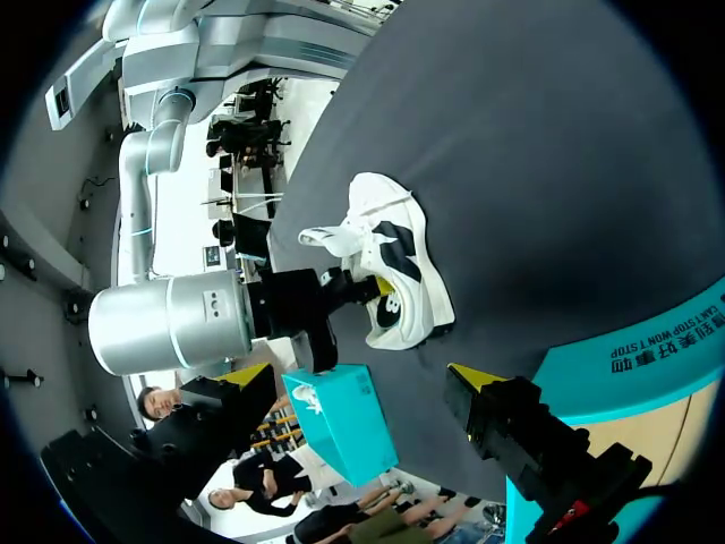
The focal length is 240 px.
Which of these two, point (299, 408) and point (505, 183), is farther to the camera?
point (299, 408)

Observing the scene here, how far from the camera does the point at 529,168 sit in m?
0.20

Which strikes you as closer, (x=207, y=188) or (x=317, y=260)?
(x=317, y=260)

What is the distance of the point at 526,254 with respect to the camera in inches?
8.79

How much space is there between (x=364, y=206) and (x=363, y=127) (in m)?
0.21

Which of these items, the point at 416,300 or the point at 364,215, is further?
the point at 364,215

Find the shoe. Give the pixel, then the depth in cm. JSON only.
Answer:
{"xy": [398, 255], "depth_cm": 31.8}

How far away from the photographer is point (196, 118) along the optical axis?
536mm

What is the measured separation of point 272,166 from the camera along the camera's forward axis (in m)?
3.17

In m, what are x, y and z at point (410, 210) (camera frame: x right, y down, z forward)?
(0.074, -0.098, 0.336)

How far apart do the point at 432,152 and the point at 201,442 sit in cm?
37.8

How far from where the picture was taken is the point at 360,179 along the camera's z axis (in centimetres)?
37.2

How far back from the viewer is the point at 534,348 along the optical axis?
0.22 metres

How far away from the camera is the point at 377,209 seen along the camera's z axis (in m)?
0.33

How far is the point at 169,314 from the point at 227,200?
3579mm

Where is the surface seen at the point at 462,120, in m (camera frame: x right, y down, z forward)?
(0.137, -0.210, 0.249)

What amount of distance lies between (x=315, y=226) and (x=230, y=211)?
10.110 feet

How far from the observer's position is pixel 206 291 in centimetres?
19.1
